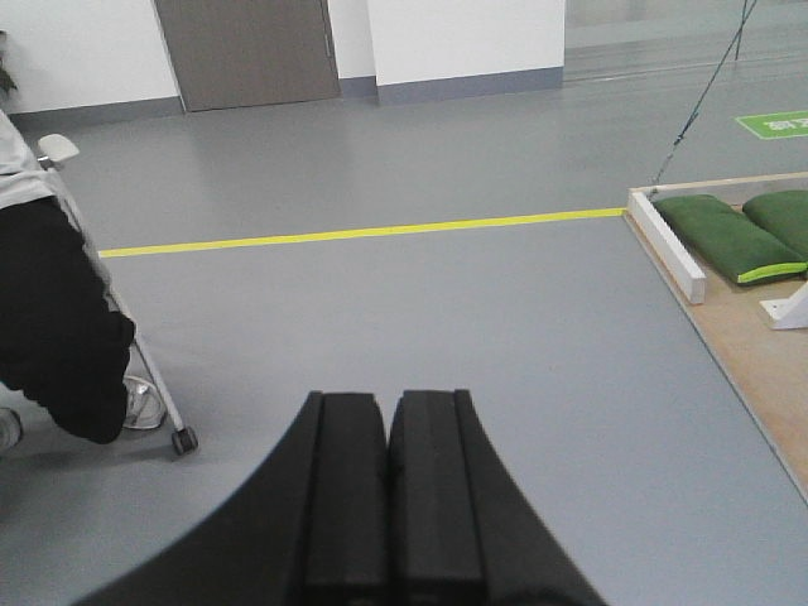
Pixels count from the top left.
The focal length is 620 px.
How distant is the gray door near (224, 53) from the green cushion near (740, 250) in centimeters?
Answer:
288.5
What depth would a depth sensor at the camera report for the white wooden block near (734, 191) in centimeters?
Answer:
191.6
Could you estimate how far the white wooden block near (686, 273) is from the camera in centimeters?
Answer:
156.5
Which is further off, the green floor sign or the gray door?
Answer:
gray door
